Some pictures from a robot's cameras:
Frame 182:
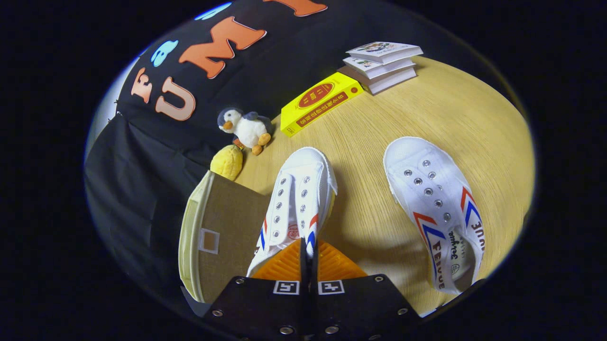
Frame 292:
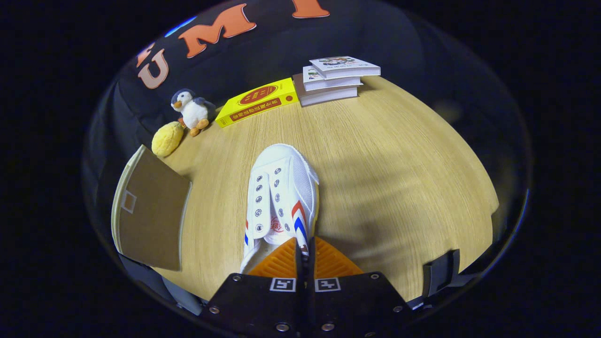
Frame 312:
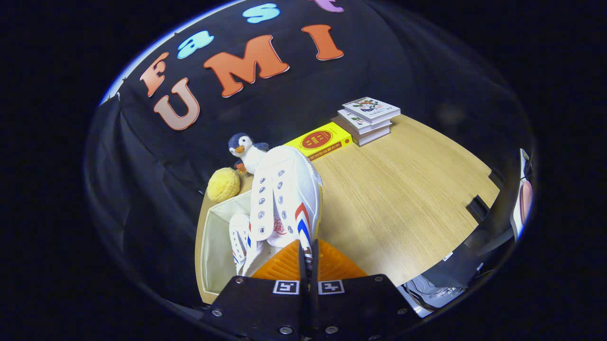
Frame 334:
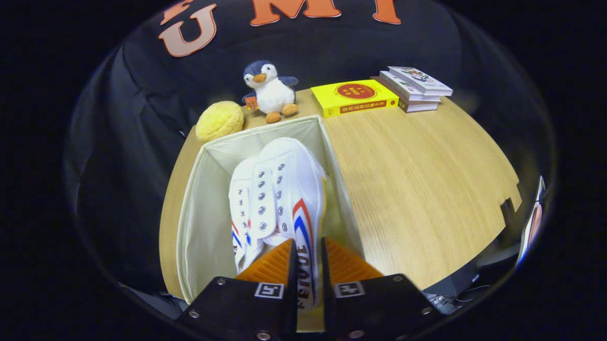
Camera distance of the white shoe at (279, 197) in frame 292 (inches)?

6.0

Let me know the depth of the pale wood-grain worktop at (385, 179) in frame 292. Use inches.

8.0

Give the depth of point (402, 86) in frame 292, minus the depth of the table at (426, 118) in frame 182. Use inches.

13.4

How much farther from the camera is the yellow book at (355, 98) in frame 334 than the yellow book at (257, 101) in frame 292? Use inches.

3.0

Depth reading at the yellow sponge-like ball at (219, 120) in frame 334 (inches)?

16.3

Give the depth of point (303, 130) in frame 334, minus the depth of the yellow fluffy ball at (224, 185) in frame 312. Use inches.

-12.4

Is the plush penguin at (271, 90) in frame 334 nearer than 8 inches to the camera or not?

No

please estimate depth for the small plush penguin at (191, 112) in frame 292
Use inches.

15.5

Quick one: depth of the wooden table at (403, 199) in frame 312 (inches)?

13.5

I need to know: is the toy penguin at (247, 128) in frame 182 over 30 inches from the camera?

No

